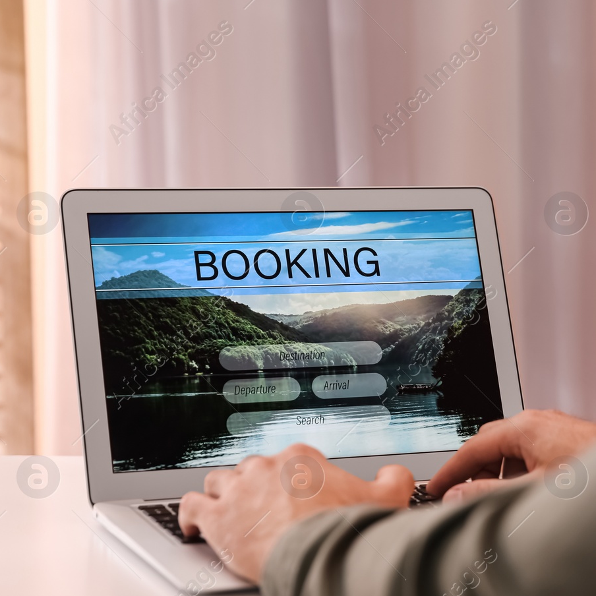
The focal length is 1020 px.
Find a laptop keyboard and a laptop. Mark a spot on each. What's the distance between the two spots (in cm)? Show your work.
Laptop keyboard: at (174, 529), depth ≈ 64.8 cm
Laptop: at (276, 342), depth ≈ 81.2 cm
Gap in the image plane ≈ 12.5 cm
Depth gap = 81.2 - 64.8 = 16.4 cm
Distance = √(gap in the image plane² + depth gap²) = √(12.5² + 16.4²) = 20.6 cm
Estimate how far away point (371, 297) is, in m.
0.840
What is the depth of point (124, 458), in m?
0.749
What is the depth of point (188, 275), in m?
0.799
